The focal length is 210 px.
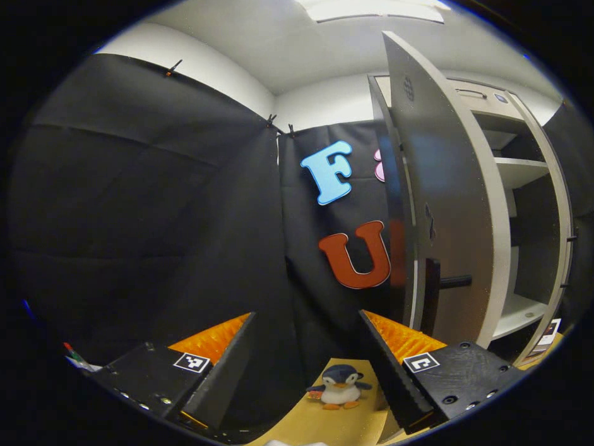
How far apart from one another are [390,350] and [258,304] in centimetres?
85.9

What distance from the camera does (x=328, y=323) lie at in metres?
0.993

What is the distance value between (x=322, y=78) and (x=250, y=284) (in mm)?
2109

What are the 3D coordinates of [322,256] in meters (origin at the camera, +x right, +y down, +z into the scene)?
(0.128, 0.193, 1.031)

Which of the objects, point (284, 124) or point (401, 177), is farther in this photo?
point (284, 124)

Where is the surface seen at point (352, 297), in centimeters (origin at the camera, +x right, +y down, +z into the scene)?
(28.3, 44.3, 97.1)

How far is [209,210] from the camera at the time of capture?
0.673m

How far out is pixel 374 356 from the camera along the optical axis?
0.298ft

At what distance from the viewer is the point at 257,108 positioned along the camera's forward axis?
152.7cm

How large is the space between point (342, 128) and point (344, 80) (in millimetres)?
1026

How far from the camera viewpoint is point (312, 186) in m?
1.071

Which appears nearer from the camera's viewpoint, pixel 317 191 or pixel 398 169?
pixel 398 169

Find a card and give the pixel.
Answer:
(548, 331)

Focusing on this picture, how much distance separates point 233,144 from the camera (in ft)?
2.564

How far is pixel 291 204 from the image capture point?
1.082 metres

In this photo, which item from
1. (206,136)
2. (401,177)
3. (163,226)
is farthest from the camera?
(206,136)

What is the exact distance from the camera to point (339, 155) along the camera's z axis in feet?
3.348

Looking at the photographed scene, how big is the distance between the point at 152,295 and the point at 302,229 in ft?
2.589

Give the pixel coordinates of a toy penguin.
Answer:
(339, 386)
